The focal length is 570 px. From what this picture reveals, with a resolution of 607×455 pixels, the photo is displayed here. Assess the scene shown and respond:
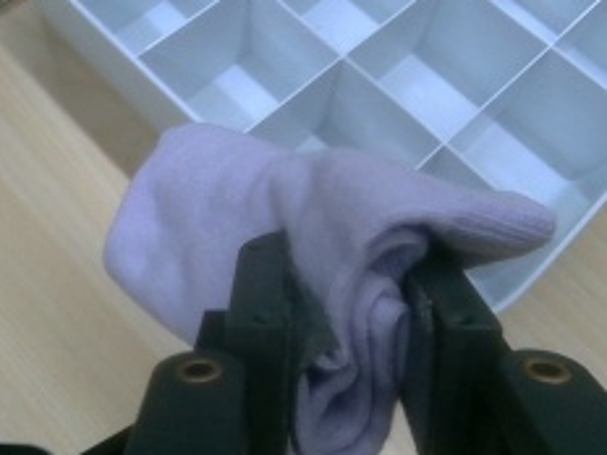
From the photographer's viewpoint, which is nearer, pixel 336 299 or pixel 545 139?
pixel 336 299

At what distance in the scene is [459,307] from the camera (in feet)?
0.25

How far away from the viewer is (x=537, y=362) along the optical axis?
6.9 centimetres

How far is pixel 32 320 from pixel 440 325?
9.52 inches

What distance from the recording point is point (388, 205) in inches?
3.30

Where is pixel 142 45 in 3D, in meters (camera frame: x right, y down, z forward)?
(-0.090, -0.102, 0.318)

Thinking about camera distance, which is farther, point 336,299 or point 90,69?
point 90,69

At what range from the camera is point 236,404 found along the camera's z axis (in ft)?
0.20

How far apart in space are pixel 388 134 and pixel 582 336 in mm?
137

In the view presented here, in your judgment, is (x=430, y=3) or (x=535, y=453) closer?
(x=535, y=453)

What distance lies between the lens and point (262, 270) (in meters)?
0.09

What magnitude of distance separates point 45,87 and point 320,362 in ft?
0.93

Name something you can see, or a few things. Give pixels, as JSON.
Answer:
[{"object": "sock", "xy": [255, 207]}]

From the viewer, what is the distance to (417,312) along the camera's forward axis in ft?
0.27

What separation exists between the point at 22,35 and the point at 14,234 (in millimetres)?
120

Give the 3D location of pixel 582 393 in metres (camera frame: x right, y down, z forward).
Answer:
(0.031, 0.018, 0.063)

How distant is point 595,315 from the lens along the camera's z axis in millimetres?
286

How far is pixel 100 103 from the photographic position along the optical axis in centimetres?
30.6
